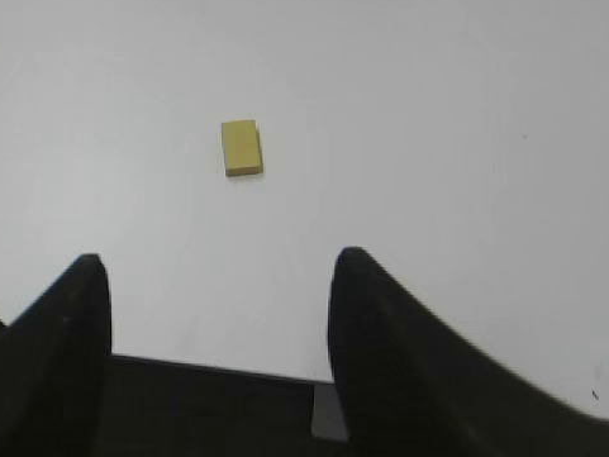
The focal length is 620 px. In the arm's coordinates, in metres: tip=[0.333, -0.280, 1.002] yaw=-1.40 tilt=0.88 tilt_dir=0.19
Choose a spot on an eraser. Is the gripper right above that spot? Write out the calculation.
Eraser: at (241, 136)
Spot straight below the gripper: (228, 448)
Offset right in the picture ≈ 0.012 m
Offset up in the picture ≈ 0.151 m
Picture right, in the arm's axes = (cos(yaw), sin(yaw)) = (cos(-1.40), sin(-1.40)) = (0.170, -0.985)
Picture up, in the arm's axes = (-sin(yaw), cos(yaw)) = (0.985, 0.170)
Move = offset right × picture right + offset up × picture up = 0.012 × (0.170, -0.985) + 0.151 × (0.985, 0.170) = (0.151, 0.014) m
Goal = tip + move = (0.333, -0.280) + (0.151, 0.014) = (0.484, -0.266) m
Distance to move = √(0.151² + 0.014²) = 0.152 m
Lined up (within 0.02 m)? 0.152 ≥ 0.02, so no
